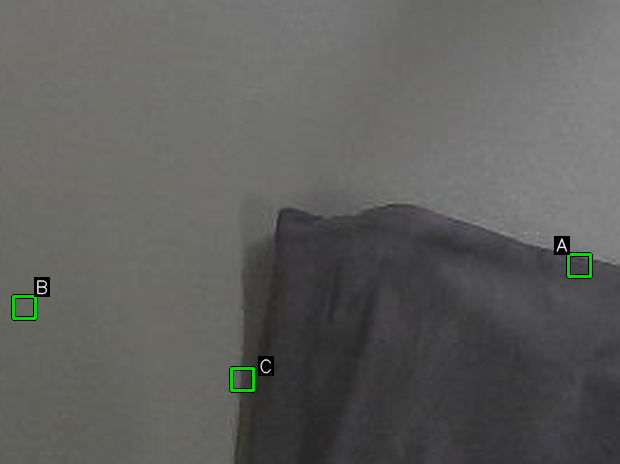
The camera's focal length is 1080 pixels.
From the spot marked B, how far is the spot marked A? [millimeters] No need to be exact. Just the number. 164
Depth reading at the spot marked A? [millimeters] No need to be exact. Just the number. 331
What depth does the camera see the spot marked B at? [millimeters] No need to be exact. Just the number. 282
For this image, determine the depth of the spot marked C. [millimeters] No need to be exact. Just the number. 289
